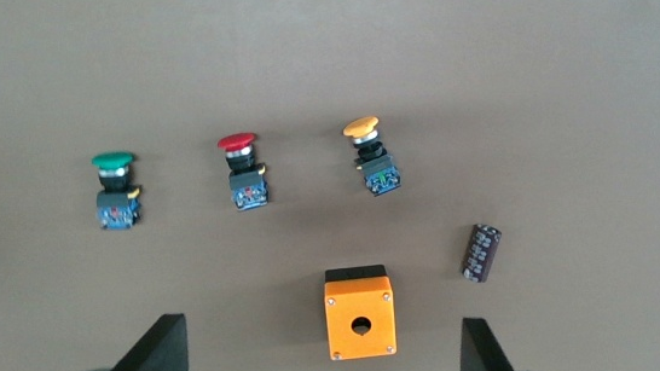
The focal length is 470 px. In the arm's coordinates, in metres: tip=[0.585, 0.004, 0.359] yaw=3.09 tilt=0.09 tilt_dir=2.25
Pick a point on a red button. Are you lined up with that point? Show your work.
Red button: at (237, 141)
Spot straight below the gripper: (326, 153)
Error right in the picture ≈ -0.091 m
Error up in the picture ≈ 0.019 m
Picture right, in the arm's axes = (cos(yaw), sin(yaw)) = (cos(3.09), sin(3.09)) = (-0.999, 0.052)
Picture up, in the arm's axes = (-sin(yaw), cos(yaw)) = (-0.052, -0.999)
Move = error right × picture right + error up × picture up = -0.091 × (-0.999, 0.052) + 0.019 × (-0.052, -0.999) = (0.090, -0.024) m
New position = tip + move = (0.585, 0.004) + (0.090, -0.024) = (0.675, -0.020) m
Distance to move = √(0.090² + (-0.024)²) = 0.093 m
Lined up (within 0.02 m)? 0.093 ≥ 0.02, so no
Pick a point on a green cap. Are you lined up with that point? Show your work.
Green cap: at (116, 160)
Spot straight below the gripper: (326, 153)
Error right in the picture ≈ -0.216 m
Error up in the picture ≈ 0.003 m
Picture right, in the arm's axes = (cos(yaw), sin(yaw)) = (cos(3.09), sin(3.09)) = (-0.999, 0.052)
Picture up, in the arm's axes = (-sin(yaw), cos(yaw)) = (-0.052, -0.999)
Move = error right × picture right + error up × picture up = -0.216 × (-0.999, 0.052) + 0.003 × (-0.052, -0.999) = (0.216, -0.014) m
New position = tip + move = (0.585, 0.004) + (0.216, -0.014) = (0.801, -0.010) m
Distance to move = √(0.216² + (-0.014)²) = 0.216 m
Lined up (within 0.02 m)? 0.216 ≥ 0.02, so no
